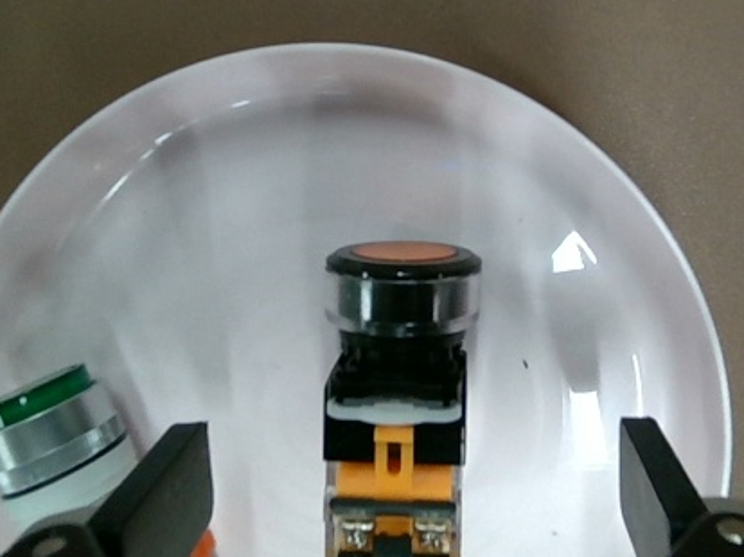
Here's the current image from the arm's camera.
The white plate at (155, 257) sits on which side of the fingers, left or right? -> left
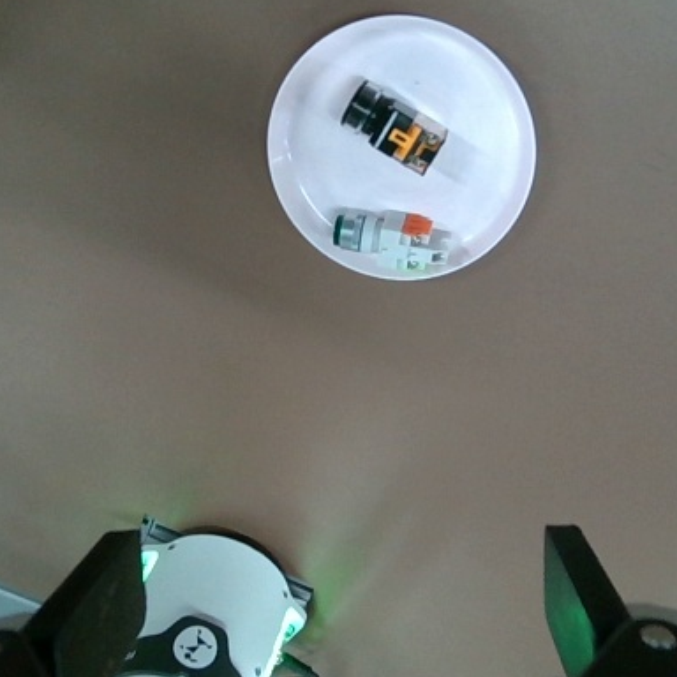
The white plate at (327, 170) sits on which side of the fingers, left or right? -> left
